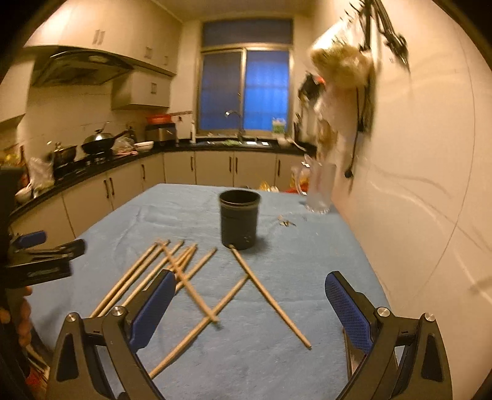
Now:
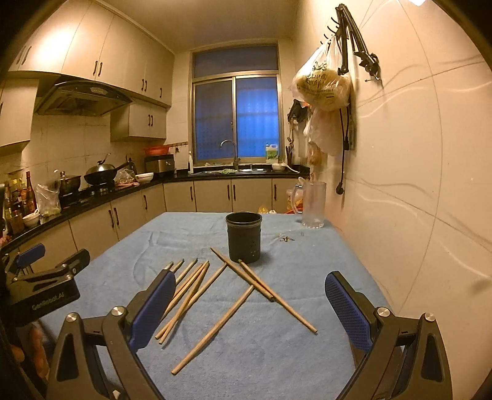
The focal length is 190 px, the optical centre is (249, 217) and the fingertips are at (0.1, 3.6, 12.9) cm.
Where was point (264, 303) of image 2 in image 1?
[254, 303]
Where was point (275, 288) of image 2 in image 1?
[268, 285]
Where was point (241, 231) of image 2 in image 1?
[235, 213]
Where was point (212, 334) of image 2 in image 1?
[191, 337]
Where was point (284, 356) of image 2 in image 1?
[270, 374]
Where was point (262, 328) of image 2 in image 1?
[249, 336]
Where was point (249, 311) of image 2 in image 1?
[236, 312]
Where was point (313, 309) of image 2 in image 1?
[309, 316]
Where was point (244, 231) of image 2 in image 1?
[238, 214]
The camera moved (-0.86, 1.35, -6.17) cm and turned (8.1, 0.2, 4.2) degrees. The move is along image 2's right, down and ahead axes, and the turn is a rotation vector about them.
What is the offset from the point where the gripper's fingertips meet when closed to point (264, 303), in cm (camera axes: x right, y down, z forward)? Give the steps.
Same point in image 1: (254, 303)
Lens distortion: small
Corrected for the turn = (254, 303) rotated by (-8.1, -0.2, -4.2) degrees = (262, 337)
Disparity in y = 337 − 303 = 34 px
Pixels from centre = 337 − 217 = 120 px
Depth = (focal length × move down − pixels from centre × move ahead) / disparity = (190 × 1.35 − 120 × (-6.17)) / 34 = (256.5 − (-740.4)) / 34 = 996.9 / 34 = 29.3 cm
Right of the camera ≈ 2.5 cm
Down from the camera ≈ 14.3 cm
From the fingertips = (right, down, depth) − fingertips = (2.5, 14.3, 29.3) − (0.1, 3.6, 12.9) = (2.4, 10.7, 16.4) cm
Would closing now pinch that exact spot? no
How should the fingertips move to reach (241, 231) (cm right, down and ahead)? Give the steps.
Same point in image 1: (235, 213)
Lens distortion: small
Corrected for the turn = (235, 213) rotated by (-8.1, -0.2, -4.2) degrees = (235, 241)
Disparity in y = 241 − 231 = 10 px
Pixels from centre = 241 − 217 = 24 px
Depth = (focal length × move down − pixels from centre × move ahead) / disparity = (190 × 1.35 − 24 × (-6.17)) / 10 = (256.5 − (-148.08)) / 10 = 404.58 / 10 = 40.5 cm
Right of the camera = (x − centre x) × depth / focal length = (241 − 249) × 40.5 / 190 = -1.7 cm
Down from the camera = (y − centre y) × depth / focal length = (231 − 217) × 40.5 / 190 = 3.0 cm
From the fingertips = (right, down, depth) − fingertips = (-1.7, 3.0, 40.5) − (0.1, 3.6, 12.9) = (-1.8, -0.6, 27.6) cm
Would closing now pinch that exact spot? no
